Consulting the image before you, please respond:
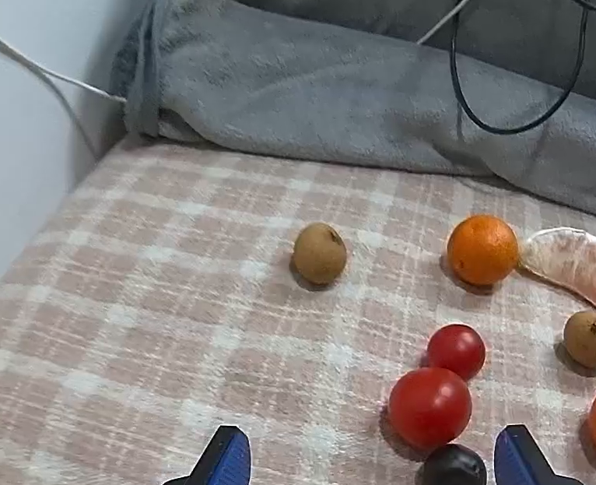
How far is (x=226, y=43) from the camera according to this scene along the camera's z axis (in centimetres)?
29.4

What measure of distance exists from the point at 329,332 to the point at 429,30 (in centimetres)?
22.6

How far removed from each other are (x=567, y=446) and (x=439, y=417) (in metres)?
0.070

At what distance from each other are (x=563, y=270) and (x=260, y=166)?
0.190 m

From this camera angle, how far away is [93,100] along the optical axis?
0.297 meters

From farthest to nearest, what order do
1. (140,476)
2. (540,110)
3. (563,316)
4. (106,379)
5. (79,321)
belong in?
(540,110), (563,316), (79,321), (106,379), (140,476)

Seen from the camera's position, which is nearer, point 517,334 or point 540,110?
point 517,334

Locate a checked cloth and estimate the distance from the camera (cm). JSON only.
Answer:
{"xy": [71, 339], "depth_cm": 19.4}

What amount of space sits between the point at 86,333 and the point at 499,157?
10.28 inches

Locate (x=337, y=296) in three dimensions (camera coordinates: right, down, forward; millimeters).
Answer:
(18, 25, 222)

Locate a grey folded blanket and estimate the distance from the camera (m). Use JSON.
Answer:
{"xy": [356, 92], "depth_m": 0.298}

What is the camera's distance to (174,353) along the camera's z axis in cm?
19.2

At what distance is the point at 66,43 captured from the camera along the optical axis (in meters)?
0.249

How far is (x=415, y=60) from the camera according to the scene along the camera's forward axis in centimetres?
29.7

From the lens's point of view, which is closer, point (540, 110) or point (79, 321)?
point (79, 321)

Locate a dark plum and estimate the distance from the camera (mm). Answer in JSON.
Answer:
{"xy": [454, 475], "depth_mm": 143}

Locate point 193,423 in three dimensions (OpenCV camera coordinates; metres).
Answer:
(-0.041, 0.066, 0.169)

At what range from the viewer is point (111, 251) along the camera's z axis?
235mm

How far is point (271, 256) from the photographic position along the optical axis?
0.238m

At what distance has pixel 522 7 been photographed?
0.898 ft
